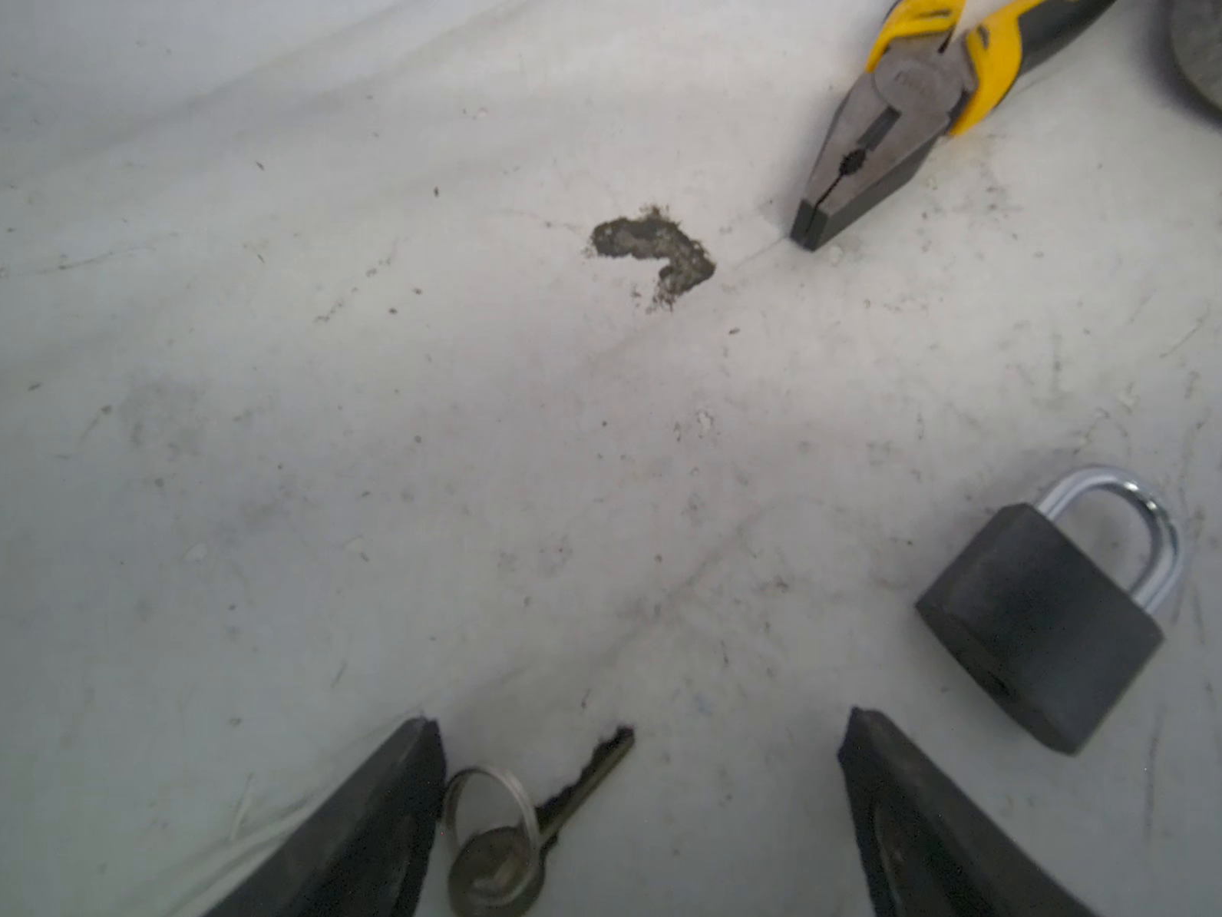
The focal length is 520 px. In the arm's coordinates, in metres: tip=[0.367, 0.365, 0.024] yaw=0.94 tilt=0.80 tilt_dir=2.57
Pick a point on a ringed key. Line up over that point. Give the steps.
Ringed key: pixel (498, 875)
Going straight down, the gripper lands at: (636, 735)
Offset right in the image ≈ -0.023 m
Offset up in the image ≈ -0.021 m
Image right, in the arm's axes = (cos(yaw), sin(yaw)) = (cos(0.94), sin(0.94)) = (0.590, 0.808)
Image up, in the arm's axes = (-sin(yaw), cos(yaw)) = (-0.808, 0.590)
Move = offset right × image right + offset up × image up = -0.023 × (0.590, 0.808) + (-0.021) × (-0.808, 0.590) = (0.003, -0.031) m
Target = tip + move = (0.367, 0.365) + (0.003, -0.031) = (0.370, 0.334) m
Length of the move = √(0.003² + (-0.031)²) = 0.031 m
Lined up already (within 0.02 m)? 0.031 ≥ 0.02, so no
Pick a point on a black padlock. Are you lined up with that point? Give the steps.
Black padlock: pixel (1051, 635)
Going straight down, the gripper lands at: (636, 735)
Offset right in the image ≈ 0.075 m
Offset up in the image ≈ 0.016 m
Image right, in the arm's axes = (cos(yaw), sin(yaw)) = (cos(0.94), sin(0.94)) = (0.590, 0.808)
Image up, in the arm's axes = (-sin(yaw), cos(yaw)) = (-0.808, 0.590)
Move = offset right × image right + offset up × image up = 0.075 × (0.590, 0.808) + 0.016 × (-0.808, 0.590) = (0.031, 0.070) m
Target = tip + move = (0.367, 0.365) + (0.031, 0.070) = (0.398, 0.435) m
Length of the move = √(0.031² + 0.070²) = 0.077 m
Lined up (within 0.02 m)? 0.077 ≥ 0.02, so no
